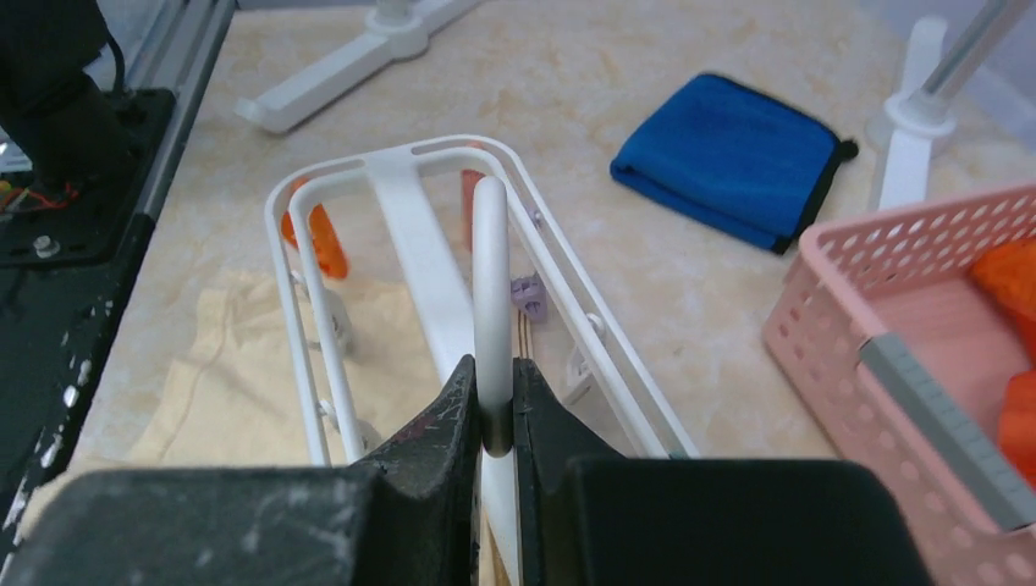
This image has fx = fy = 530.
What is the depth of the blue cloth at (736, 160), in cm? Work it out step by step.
Real span ≈ 14.7 cm
Edge pixels: (649, 117), (821, 203)
Span in the image = √((821 - 649)² + (203 - 117)²) = 192 px
Distance from the camera = focal length · real span / span in the image = 530 · 14.7 / 192 = 40.6 cm
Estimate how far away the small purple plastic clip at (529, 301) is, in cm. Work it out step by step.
Real span ≈ 2.9 cm
Edge pixels: (524, 278), (535, 321)
Span in the image = √((535 - 524)² + (321 - 278)²) = 44 px
Distance from the camera = focal length · real span / span in the image = 530 · 2.9 / 44 = 34.9 cm
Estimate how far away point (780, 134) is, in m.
0.421
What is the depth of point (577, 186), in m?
0.406
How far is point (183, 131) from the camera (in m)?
0.444
